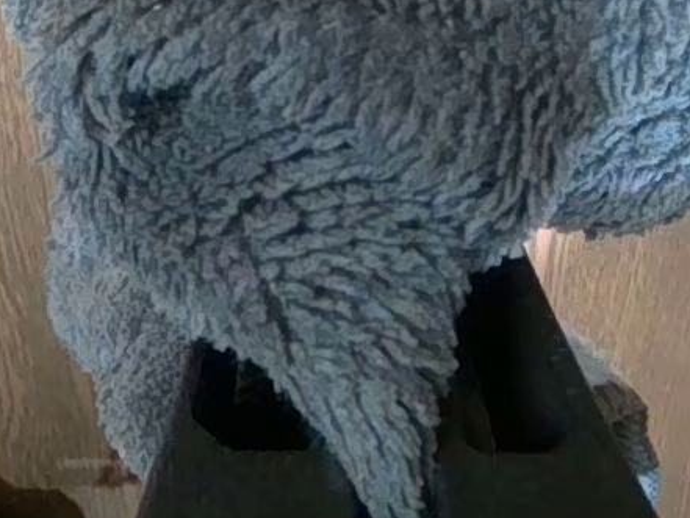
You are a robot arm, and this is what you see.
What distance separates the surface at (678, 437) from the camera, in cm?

55.4 cm

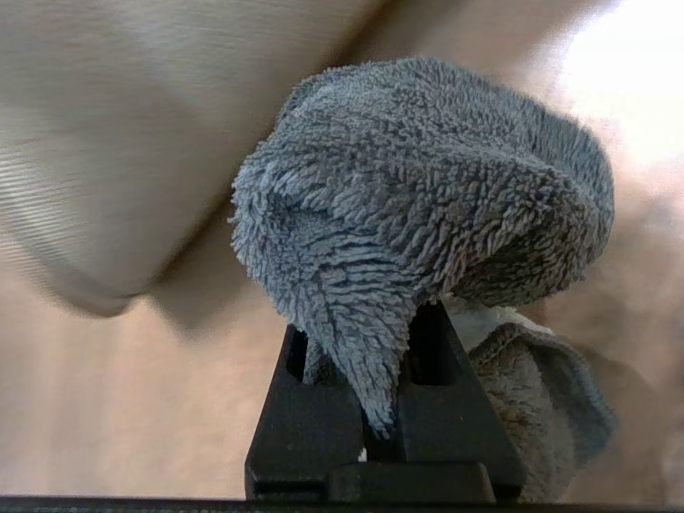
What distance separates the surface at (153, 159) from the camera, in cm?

26.3 cm

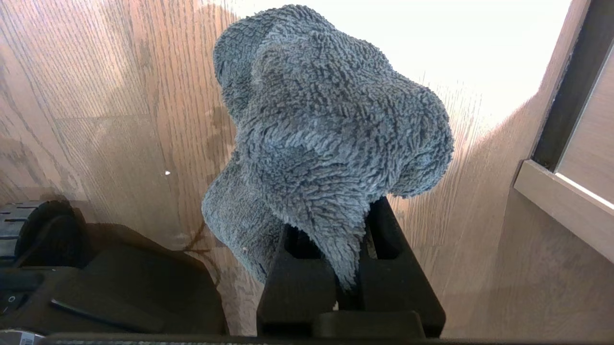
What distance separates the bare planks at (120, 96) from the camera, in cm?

41.4 cm

